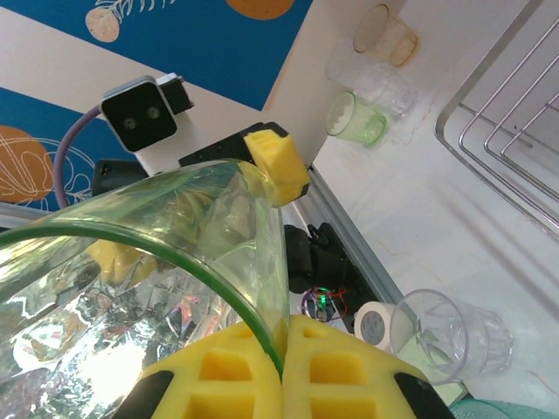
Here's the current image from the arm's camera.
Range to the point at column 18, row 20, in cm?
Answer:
Around 51.9 centimeters.
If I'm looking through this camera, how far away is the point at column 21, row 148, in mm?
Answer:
Around 623 millimeters.
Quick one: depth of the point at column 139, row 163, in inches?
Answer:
Around 12.9 inches.
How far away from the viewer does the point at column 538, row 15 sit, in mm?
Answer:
Around 380 millimeters.
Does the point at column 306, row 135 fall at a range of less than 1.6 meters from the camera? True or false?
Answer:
True.
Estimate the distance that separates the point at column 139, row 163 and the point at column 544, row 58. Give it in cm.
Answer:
Around 43.4 centimeters.
